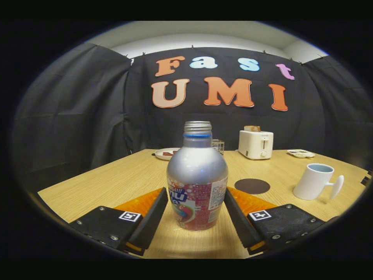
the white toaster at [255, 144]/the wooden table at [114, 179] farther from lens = white toaster
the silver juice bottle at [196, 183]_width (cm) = 6.3
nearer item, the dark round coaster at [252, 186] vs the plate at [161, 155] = dark round coaster
